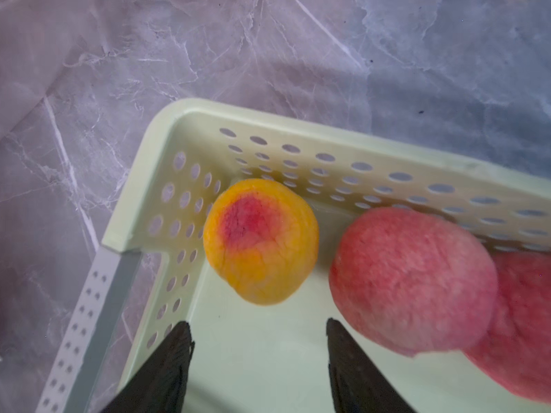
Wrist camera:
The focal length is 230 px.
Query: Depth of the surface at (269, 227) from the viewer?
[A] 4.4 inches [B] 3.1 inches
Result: A
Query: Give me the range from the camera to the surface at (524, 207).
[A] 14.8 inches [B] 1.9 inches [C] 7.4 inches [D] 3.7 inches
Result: D
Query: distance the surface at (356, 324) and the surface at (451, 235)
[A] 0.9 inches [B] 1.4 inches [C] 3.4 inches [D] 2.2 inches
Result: D
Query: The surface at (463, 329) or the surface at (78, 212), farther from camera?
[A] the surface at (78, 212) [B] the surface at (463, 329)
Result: A
